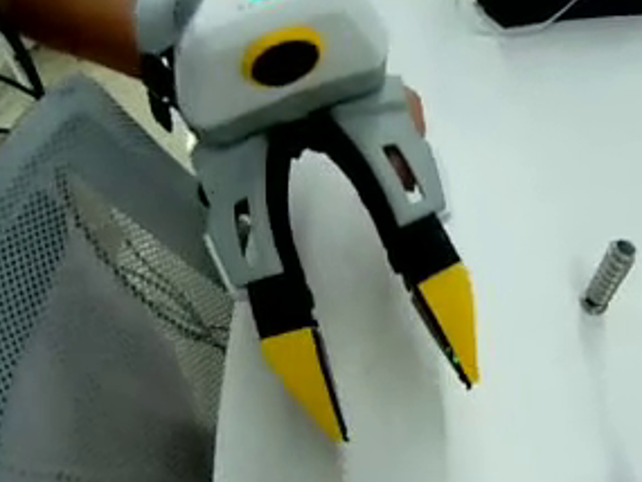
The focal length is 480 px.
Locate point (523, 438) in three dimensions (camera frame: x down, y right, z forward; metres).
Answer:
(0.098, 0.097, 0.204)

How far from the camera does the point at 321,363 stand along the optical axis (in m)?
0.172

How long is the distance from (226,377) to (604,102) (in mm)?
360

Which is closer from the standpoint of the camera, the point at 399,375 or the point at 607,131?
the point at 399,375

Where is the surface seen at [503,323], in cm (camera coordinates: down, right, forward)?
(4.5, 9.9, 24.3)

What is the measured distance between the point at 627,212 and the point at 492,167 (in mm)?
100

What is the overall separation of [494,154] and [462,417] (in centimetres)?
19.2

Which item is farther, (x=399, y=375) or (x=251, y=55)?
(x=399, y=375)

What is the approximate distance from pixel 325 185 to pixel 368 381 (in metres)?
0.145

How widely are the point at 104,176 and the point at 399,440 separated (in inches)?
8.59

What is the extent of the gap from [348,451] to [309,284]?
102 mm

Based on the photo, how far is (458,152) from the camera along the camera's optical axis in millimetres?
328

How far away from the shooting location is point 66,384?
207mm

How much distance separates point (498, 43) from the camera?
1.361 feet

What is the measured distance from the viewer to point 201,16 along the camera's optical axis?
13.0 cm

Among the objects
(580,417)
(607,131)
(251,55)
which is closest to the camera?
(251,55)

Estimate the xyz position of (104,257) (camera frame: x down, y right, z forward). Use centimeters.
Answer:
(0.5, -14.5, 29.2)

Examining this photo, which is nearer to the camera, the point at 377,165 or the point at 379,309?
the point at 377,165

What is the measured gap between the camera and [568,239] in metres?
0.266

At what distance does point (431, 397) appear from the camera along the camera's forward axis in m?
0.228

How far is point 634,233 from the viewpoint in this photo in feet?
0.852

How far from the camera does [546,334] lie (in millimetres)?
233

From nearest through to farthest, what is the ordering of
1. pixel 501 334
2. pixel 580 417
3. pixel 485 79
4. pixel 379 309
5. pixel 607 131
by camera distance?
pixel 580 417 < pixel 501 334 < pixel 379 309 < pixel 607 131 < pixel 485 79
